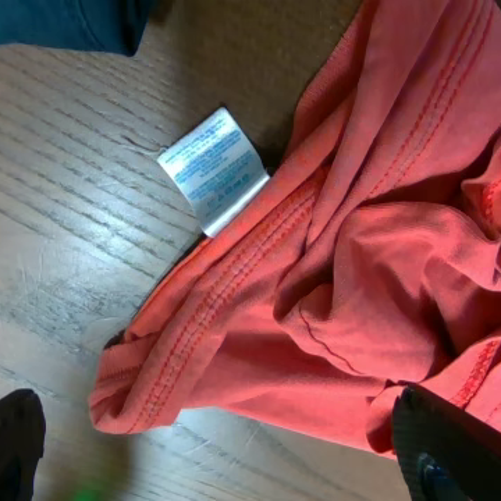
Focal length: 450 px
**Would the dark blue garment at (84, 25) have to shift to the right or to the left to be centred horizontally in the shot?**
Right

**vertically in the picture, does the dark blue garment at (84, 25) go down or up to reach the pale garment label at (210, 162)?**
Down

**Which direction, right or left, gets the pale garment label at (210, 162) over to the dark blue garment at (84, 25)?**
Left

